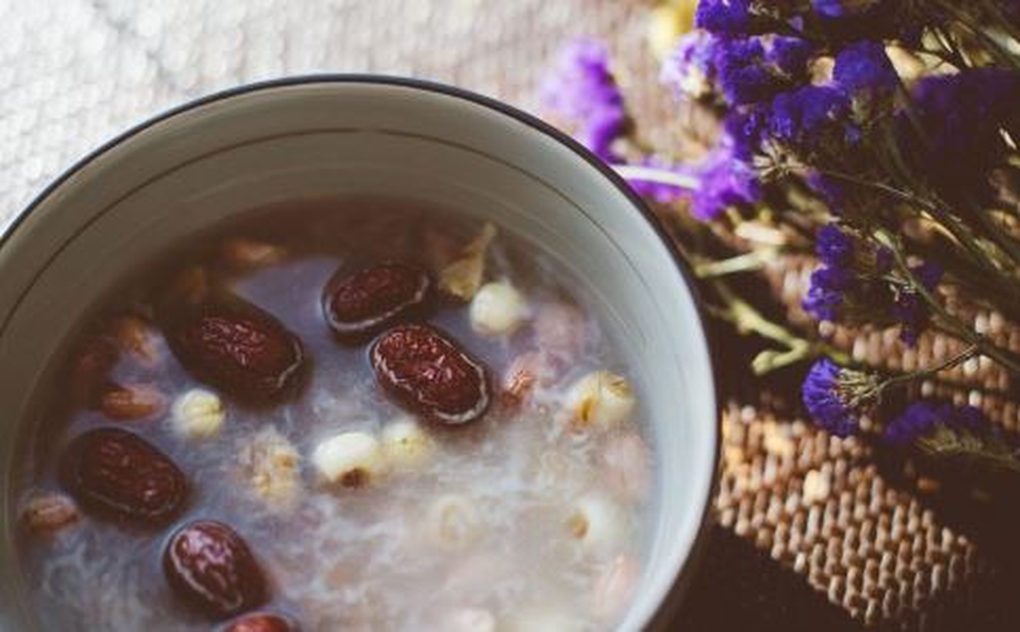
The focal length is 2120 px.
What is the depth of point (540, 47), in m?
0.480
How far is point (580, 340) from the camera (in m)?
0.402
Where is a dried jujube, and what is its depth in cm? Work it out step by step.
Position in the image: (234, 348)
Endpoints: (163, 319), (298, 373)
Size in the image = √((298 − 163)² + (373 − 319)²) = 145 px
Actual size ≈ 2.7 cm
Distance from the camera = focal length × actual size ÷ size in the image = 2120 × 2.7 ÷ 145 = 39.5 cm
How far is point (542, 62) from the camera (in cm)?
47.8
